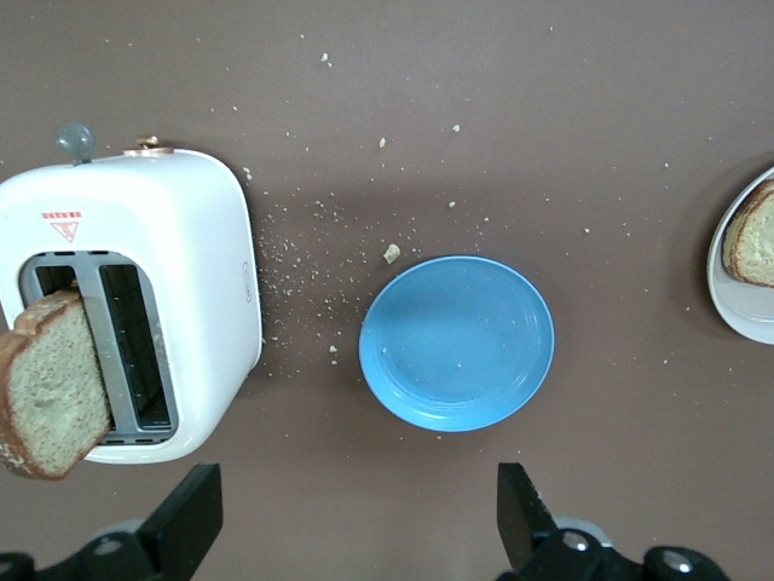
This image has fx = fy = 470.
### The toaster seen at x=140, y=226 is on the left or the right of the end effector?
left

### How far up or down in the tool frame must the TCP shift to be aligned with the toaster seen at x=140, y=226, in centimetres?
9.4 up

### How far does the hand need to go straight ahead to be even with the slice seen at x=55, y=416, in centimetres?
12.8

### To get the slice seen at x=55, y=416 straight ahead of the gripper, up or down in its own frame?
down

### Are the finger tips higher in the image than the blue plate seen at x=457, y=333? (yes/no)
No

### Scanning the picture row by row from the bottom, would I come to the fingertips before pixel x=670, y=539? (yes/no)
No

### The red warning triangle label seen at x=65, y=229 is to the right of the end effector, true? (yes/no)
No

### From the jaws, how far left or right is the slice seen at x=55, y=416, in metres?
0.203 left

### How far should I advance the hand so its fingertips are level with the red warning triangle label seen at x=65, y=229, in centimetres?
13.4

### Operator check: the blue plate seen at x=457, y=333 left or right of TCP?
right

